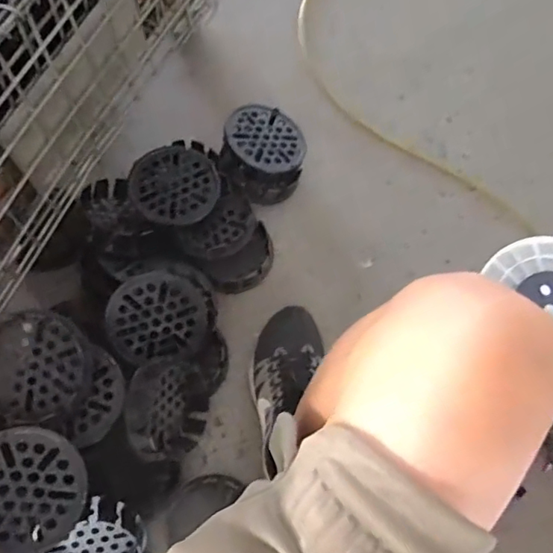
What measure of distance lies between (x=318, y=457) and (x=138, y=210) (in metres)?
0.570

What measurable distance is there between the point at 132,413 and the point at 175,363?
0.104 meters

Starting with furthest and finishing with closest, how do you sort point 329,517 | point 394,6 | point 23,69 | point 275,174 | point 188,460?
point 394,6 → point 275,174 → point 188,460 → point 23,69 → point 329,517

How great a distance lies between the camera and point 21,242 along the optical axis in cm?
67.1

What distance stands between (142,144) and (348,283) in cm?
41.8

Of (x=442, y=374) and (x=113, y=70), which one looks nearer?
(x=442, y=374)

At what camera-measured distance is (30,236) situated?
2.233 ft

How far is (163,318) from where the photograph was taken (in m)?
0.743

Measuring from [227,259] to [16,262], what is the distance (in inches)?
12.27

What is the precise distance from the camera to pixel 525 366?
31.9cm

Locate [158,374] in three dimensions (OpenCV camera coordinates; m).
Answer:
(-0.155, 0.128, 0.707)

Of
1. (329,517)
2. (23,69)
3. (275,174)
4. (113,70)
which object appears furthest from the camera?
(275,174)

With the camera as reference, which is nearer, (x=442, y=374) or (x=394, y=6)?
(x=442, y=374)

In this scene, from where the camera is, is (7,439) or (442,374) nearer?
(442,374)

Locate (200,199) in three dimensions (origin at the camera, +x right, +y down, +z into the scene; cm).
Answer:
(-11.3, -11.3, 81.2)

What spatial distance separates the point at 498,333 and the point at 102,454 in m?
0.621

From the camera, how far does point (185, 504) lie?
71.2 centimetres

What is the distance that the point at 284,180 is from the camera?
35.29 inches

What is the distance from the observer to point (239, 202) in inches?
34.00

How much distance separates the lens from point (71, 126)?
2.205 feet

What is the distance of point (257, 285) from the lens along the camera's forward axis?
0.881 metres

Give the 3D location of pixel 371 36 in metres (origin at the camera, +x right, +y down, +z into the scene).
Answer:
(0.191, -0.483, 1.142)
